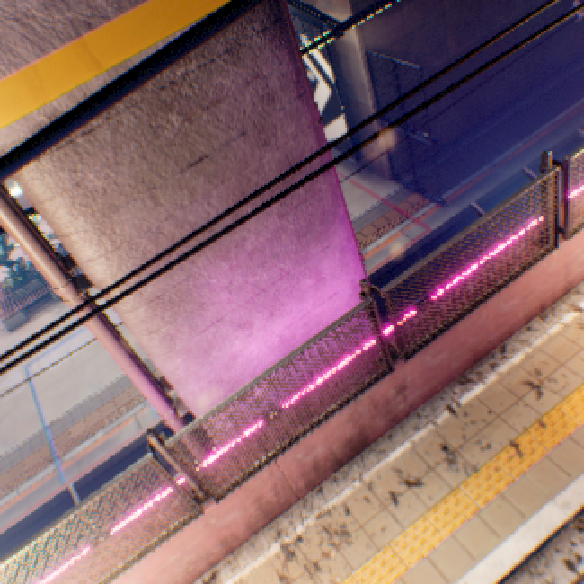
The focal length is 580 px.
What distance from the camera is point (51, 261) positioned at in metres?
5.95

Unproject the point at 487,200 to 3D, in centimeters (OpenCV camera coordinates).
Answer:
(646, -303, 1914)

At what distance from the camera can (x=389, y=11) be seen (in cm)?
1719

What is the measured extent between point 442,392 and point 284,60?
4347 mm

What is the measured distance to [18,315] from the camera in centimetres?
2107

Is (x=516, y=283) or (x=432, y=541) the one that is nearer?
(x=432, y=541)

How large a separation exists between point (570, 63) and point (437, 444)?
20.9 metres

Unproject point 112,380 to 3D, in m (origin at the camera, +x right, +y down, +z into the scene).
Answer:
(-5.66, 2.76, 17.96)

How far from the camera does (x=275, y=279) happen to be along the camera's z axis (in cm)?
715

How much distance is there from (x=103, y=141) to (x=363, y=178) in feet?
55.4

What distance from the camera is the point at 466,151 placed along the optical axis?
810 inches

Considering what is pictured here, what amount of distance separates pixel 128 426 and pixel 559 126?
56.7 feet

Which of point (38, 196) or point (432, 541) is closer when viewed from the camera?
point (38, 196)

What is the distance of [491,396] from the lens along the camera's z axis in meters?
7.06

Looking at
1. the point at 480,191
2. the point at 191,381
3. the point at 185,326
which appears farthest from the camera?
the point at 480,191

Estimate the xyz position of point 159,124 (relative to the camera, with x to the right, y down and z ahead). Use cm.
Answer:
(-126, -158, 541)

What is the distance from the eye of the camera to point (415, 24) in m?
17.9

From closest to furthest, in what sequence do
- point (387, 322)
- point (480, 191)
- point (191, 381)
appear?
1. point (191, 381)
2. point (387, 322)
3. point (480, 191)

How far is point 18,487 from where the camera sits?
52.9ft

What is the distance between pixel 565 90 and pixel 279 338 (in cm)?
1882

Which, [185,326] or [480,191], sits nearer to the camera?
[185,326]

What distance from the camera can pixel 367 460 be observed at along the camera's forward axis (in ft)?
22.7

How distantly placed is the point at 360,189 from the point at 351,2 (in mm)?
6431
